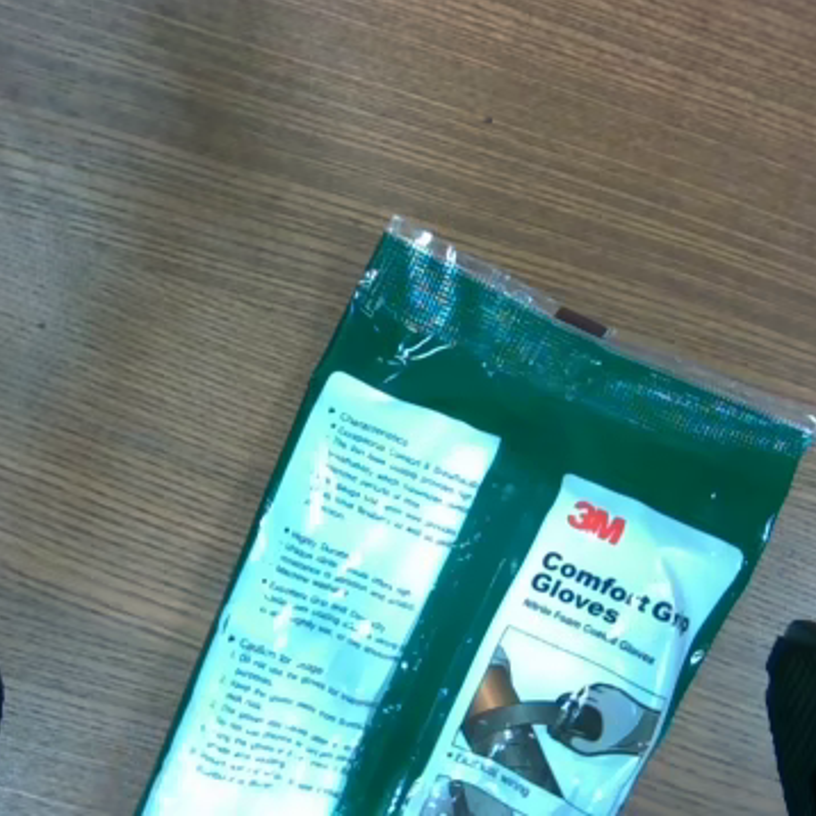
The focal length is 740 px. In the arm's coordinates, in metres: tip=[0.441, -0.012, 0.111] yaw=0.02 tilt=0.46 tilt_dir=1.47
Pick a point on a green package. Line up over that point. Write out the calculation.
Green package: pixel (527, 488)
Spot straight below the gripper: (356, 529)
Error right in the picture ≈ 0.048 m
Error up in the picture ≈ 0.012 m
Picture right, in the arm's axes = (cos(yaw), sin(yaw)) = (cos(0.02), sin(0.02)) = (1.000, 0.020)
Picture up, in the arm's axes = (-sin(yaw), cos(yaw)) = (-0.020, 1.000)
Move = error right × picture right + error up × picture up = 0.048 × (1.000, 0.020) + 0.012 × (-0.020, 1.000) = (0.048, 0.013) m
New position = tip + move = (0.441, -0.012) + (0.048, 0.013) = (0.489, 0.001) m
Length of the move = √(0.048² + 0.013²) = 0.050 m
Already lined up (within 0.02 m)? 0.050 ≥ 0.02, so no
